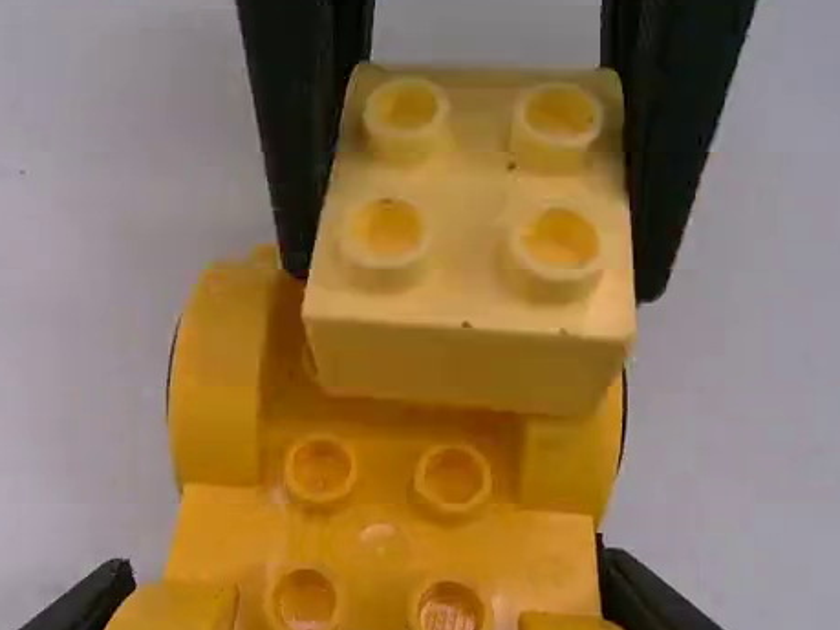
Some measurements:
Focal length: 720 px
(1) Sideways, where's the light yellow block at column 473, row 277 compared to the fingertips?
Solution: right by 1.1 cm
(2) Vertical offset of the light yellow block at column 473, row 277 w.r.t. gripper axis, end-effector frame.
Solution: up by 4.7 cm
